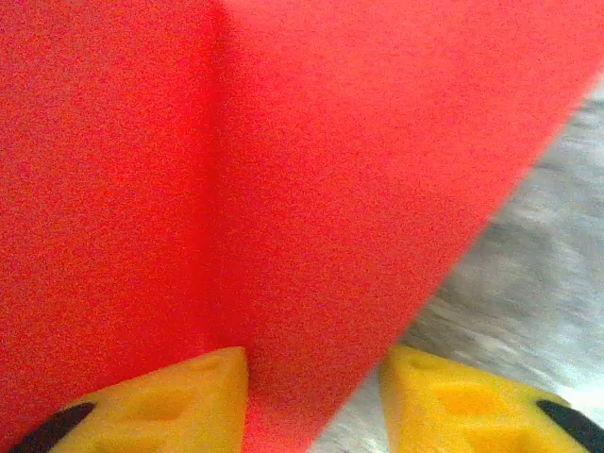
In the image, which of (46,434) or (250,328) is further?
(250,328)

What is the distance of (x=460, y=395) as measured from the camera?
7.1cm

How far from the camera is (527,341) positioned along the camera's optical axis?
0.081 m

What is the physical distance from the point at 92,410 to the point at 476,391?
0.069 meters

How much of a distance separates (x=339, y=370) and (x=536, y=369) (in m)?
0.044

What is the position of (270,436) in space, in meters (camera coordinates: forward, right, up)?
(0.098, -0.010, -0.056)

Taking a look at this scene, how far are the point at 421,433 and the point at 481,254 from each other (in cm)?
3.9

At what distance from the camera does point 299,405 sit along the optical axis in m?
0.093

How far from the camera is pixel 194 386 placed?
7.0cm

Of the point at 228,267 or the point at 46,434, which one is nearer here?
the point at 46,434

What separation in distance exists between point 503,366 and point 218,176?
3.16 inches

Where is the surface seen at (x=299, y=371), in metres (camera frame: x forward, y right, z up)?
(0.091, -0.002, -0.036)

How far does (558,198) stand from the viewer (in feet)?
0.241

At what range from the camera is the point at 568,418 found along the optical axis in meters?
0.058

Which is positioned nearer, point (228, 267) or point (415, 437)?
point (415, 437)

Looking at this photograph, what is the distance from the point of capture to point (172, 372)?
0.075m

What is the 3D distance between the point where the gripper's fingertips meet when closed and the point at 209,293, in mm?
32

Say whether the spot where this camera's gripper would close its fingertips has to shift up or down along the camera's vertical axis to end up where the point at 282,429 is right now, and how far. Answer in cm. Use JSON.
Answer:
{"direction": "down", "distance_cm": 1.8}

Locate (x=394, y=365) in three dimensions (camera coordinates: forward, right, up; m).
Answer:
(0.078, 0.019, -0.029)

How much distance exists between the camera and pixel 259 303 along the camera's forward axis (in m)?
0.092

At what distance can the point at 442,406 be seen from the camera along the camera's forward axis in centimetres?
6.2

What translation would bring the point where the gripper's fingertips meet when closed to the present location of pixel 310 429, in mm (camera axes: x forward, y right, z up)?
(1, 0, -17)

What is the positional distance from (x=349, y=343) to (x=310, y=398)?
1.9cm

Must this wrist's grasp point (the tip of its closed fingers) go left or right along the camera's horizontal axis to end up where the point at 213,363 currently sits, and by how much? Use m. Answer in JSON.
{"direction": "left", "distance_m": 0.021}

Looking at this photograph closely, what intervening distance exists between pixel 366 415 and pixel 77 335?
0.073 m
